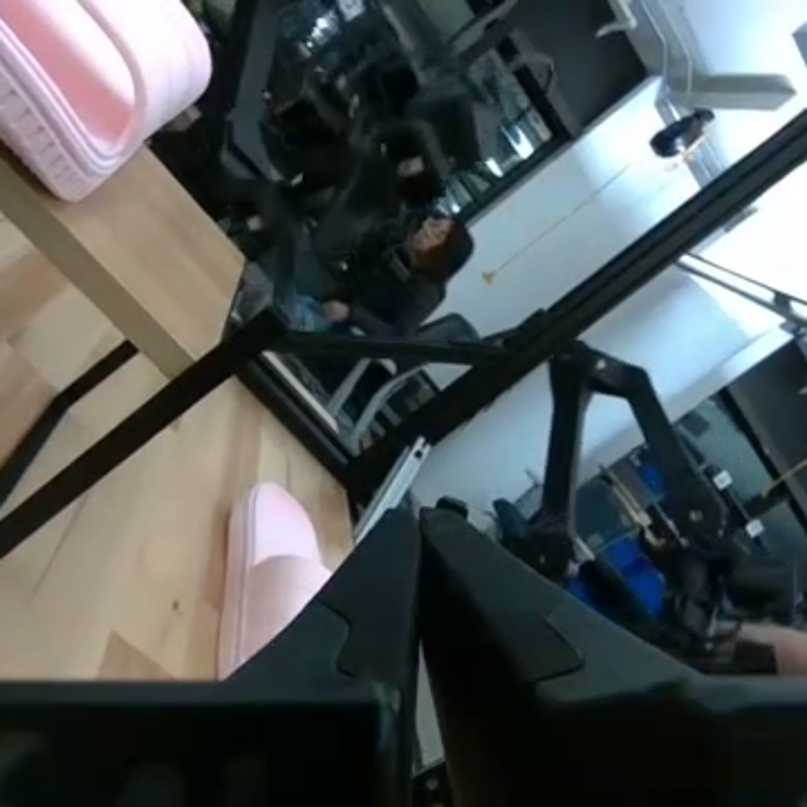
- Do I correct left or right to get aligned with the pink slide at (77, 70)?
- Left
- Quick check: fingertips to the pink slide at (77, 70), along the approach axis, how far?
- 0.136 meters
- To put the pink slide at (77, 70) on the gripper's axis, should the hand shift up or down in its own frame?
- Up
